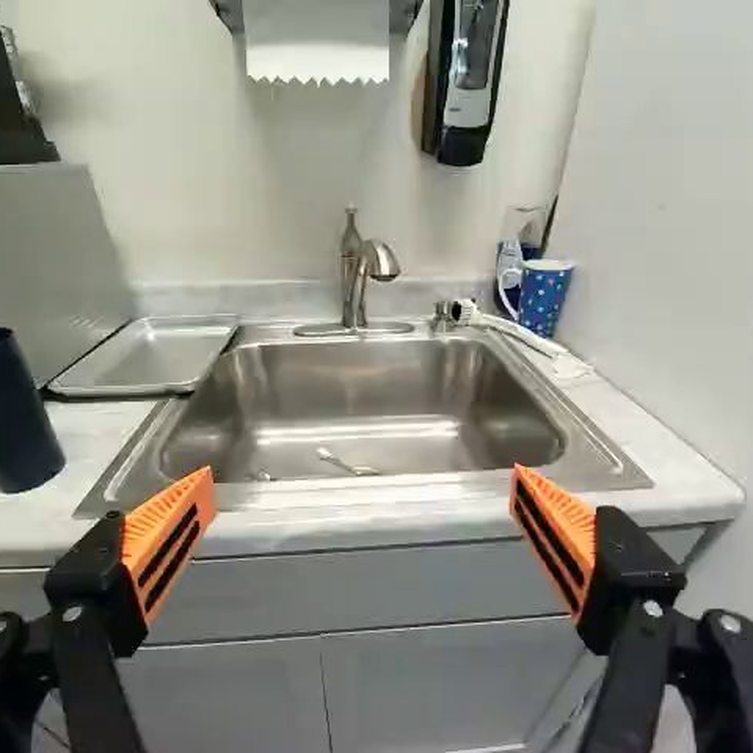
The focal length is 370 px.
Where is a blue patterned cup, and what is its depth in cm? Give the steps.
Pixel: (545, 275)
Endpoints: (521, 295), (563, 299)
Apparent span = √((563 − 521)² + (299 − 295)²) = 42 px
Actual span ≈ 7.9 cm
Depth = focal length × actual span / apparent span = 370 × 7.9 / 42 = 69.6 cm
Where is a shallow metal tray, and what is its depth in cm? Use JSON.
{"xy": [159, 353], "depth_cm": 72.5}
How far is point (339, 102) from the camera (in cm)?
70.8
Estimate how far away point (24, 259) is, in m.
0.529
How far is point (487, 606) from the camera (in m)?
0.462
